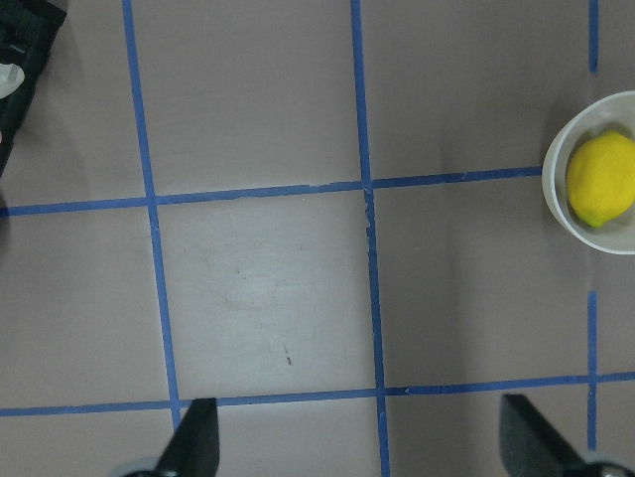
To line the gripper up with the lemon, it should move 253 millimetres to the right and 89 millimetres up.
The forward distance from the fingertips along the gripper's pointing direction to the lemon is 293 millimetres.
